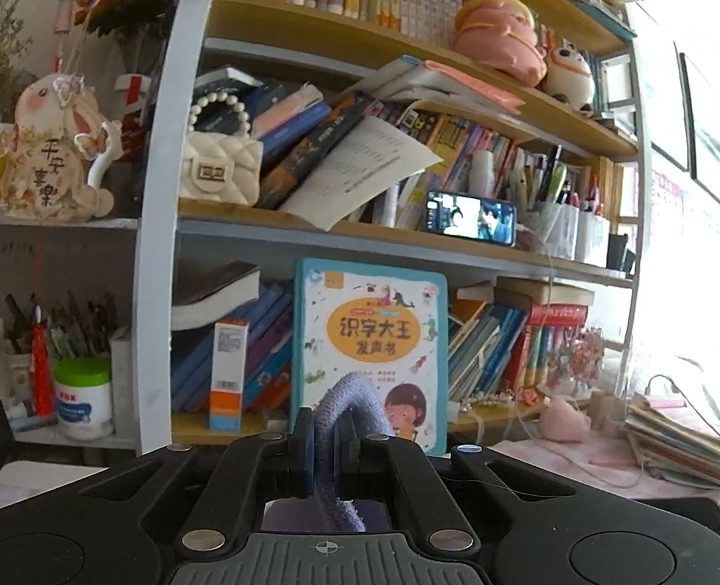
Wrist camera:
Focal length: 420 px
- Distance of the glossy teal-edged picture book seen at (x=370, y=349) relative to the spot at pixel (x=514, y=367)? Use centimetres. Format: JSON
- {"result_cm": 35.2}
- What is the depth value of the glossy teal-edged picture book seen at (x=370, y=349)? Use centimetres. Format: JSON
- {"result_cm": 58.1}
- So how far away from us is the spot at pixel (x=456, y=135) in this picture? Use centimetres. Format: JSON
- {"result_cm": 66.7}
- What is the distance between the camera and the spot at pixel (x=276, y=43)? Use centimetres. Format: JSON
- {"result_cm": 55.9}
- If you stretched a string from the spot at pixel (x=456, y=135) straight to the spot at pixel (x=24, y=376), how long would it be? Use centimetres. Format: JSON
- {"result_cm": 80.2}
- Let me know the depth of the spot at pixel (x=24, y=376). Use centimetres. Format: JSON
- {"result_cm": 49.2}
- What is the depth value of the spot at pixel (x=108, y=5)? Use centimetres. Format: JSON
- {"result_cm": 47.1}
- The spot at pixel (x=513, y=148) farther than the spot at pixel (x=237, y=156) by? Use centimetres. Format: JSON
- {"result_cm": 24.5}
